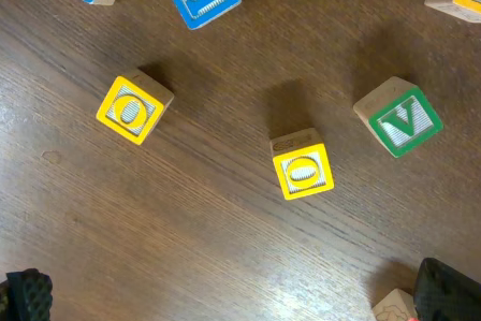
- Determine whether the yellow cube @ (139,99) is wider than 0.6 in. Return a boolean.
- True
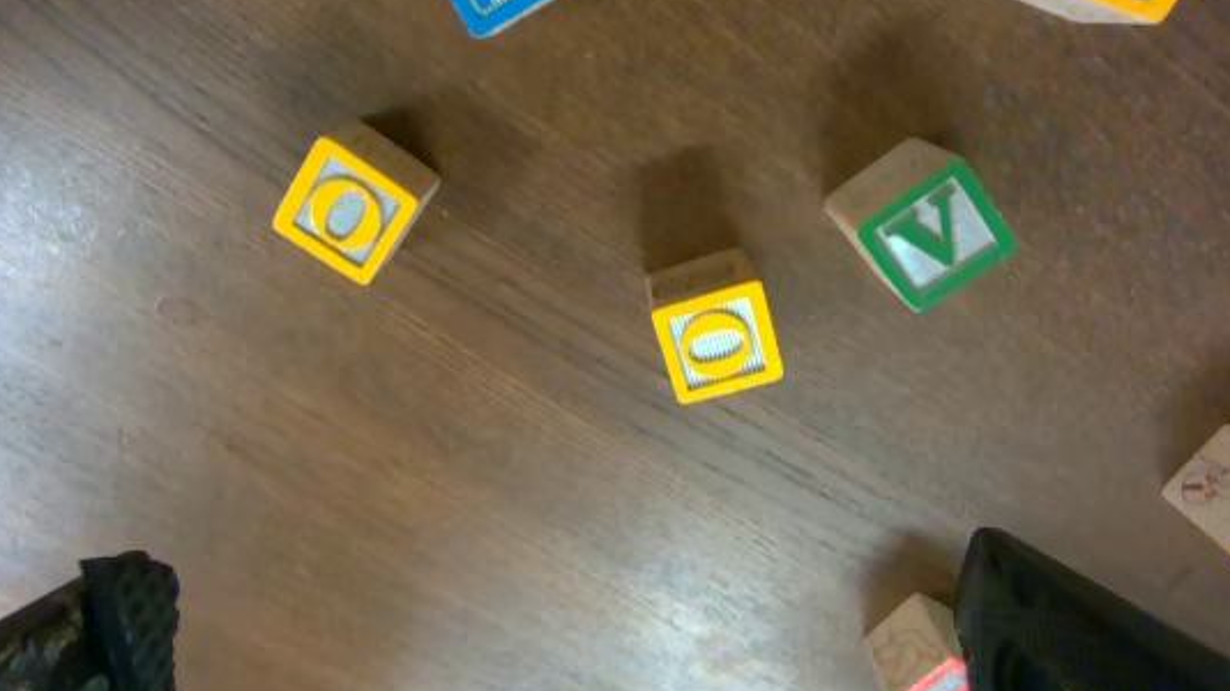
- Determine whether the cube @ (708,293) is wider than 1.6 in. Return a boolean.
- False
